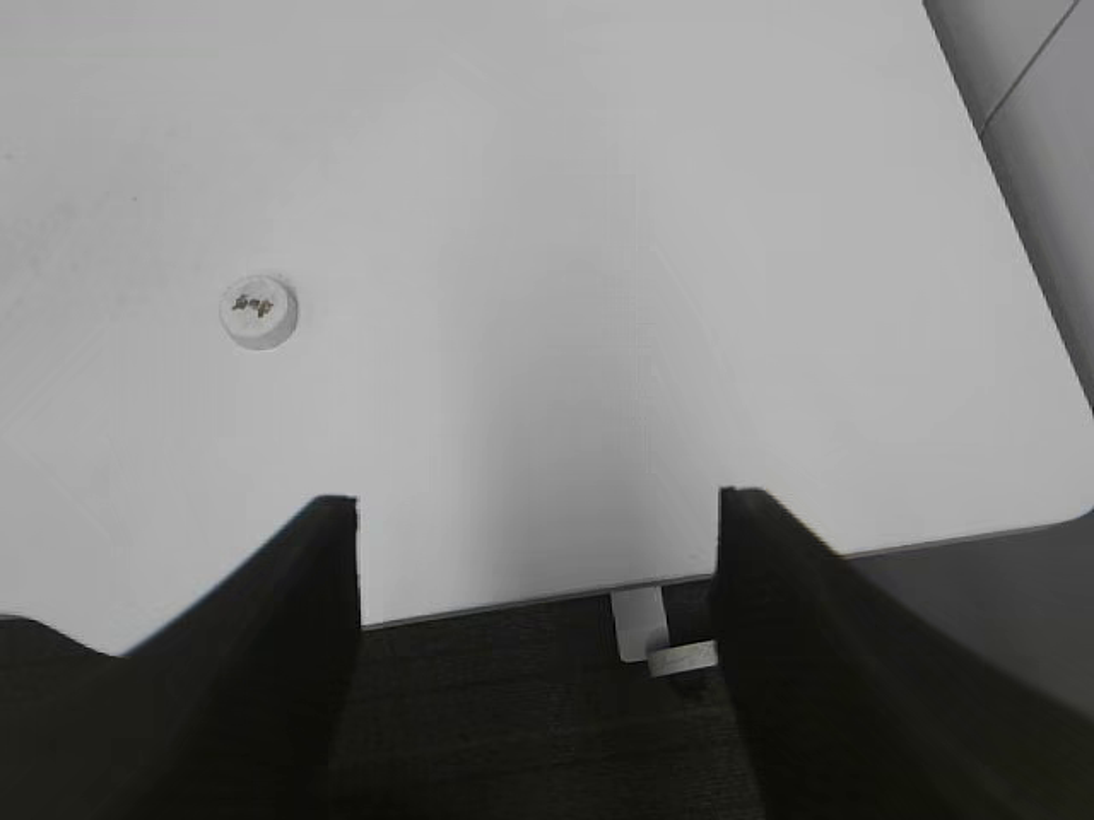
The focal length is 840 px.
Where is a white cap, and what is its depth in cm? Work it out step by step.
Position in the image: (257, 306)
Opposite edges: (221, 312), (296, 312)
Apparent size = 296 - 221 = 75 px
Actual size ~ 3.1 cm
Distance from the camera = focal length * actual size / apparent size = 840 * 3.1 / 75 = 34.7 cm
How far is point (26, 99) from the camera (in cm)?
40.1
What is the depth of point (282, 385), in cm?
35.1
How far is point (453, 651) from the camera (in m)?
1.01
